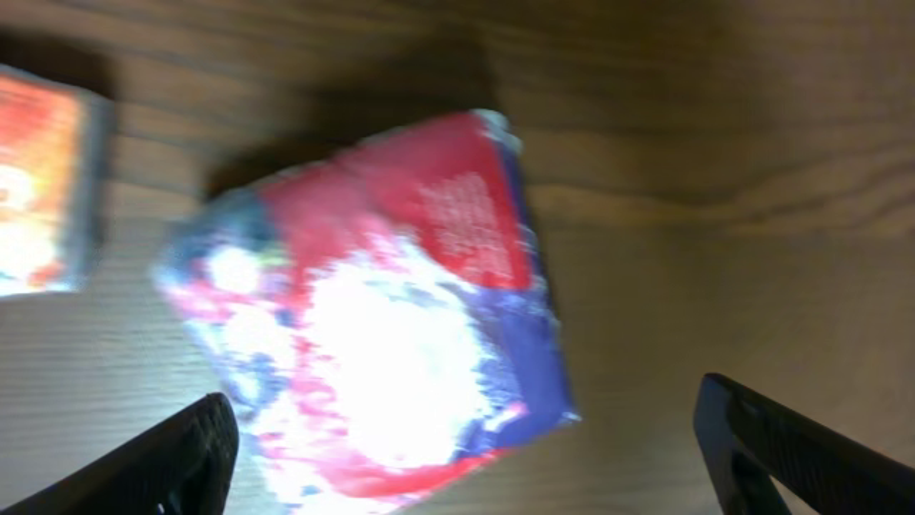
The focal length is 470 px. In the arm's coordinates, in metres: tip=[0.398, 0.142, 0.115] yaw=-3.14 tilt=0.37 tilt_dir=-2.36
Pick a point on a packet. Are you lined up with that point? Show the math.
Packet: at (350, 281)
Going straight down, the gripper lands at: (404, 329)
Gap right in the picture ≈ -0.017 m
Gap up in the picture ≈ 0.017 m
Picture right, in the arm's axes = (cos(yaw), sin(yaw)) = (cos(-3.14), sin(-3.14)) = (-1.000, -0.002)
Picture up, in the arm's axes = (-sin(yaw), cos(yaw)) = (0.002, -1.000)
Move = gap right × picture right + gap up × picture up = -0.017 × (-1.000, -0.002) + 0.017 × (0.002, -1.000) = (0.017, -0.017) m
New position = tip + move = (0.398, 0.142) + (0.017, -0.017) = (0.415, 0.125) m
Length of the move = √(0.017² + (-0.017)²) = 0.024 m
Lined up (within 0.02 m)? 0.024 ≥ 0.02, so no
